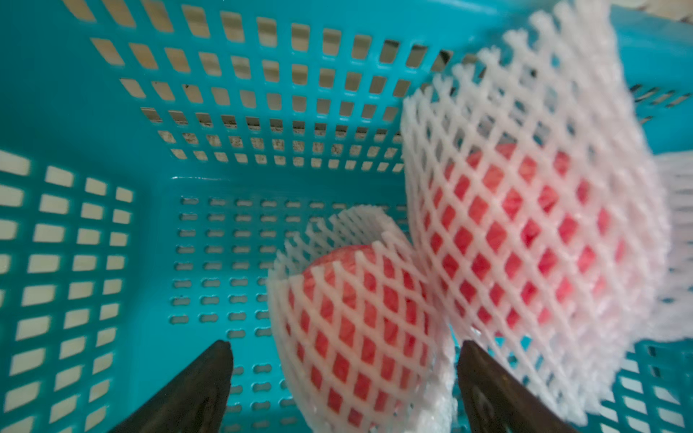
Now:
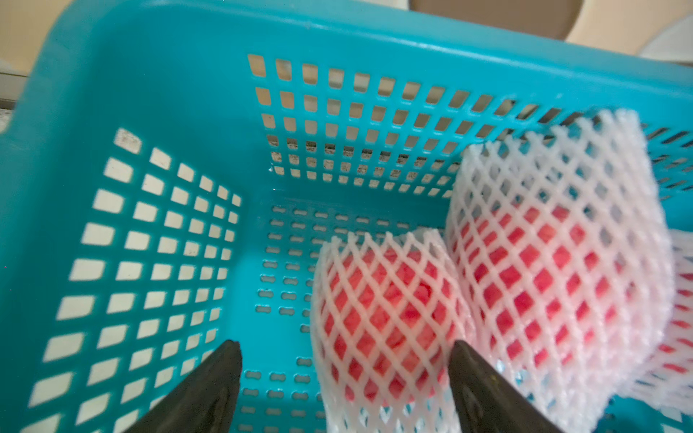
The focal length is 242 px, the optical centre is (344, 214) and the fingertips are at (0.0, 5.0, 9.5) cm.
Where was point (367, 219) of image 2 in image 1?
[298, 203]
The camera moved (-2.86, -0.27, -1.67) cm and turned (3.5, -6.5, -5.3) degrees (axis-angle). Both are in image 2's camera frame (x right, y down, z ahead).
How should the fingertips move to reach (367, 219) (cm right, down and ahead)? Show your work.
Match in image 1: (298, 203)
Lens distortion: small
With the camera's turn undone = (298, 203) rotated by (-3.5, 6.5, 5.3) degrees = (326, 215)
Disparity in x = 326 − 367 = -41 px
Pixels from centre = 326 − 344 = -18 px
Depth = (focal length × move right − pixels from centre × move ahead) ÷ disparity = (242 × (-2.86) − (-18) × (-1.67)) ÷ (-41) = (-692.12 − 30.06) ÷ (-41) = -722.18 ÷ (-41) = 17.6 cm
Right of the camera = (x − centre x) × depth ÷ focal length = (367 − 344) × 17.6 ÷ 242 = 1.7 cm
Down from the camera = (y − centre y) × depth ÷ focal length = (219 − 214) × 17.6 ÷ 242 = 0.4 cm
From the fingertips = (right, down, depth) − fingertips = (1.7, 0.4, 17.6) − (0.0, 5.0, 9.5) = (1.7, -4.6, 8.1) cm
Would closing now pinch that exact spot? no
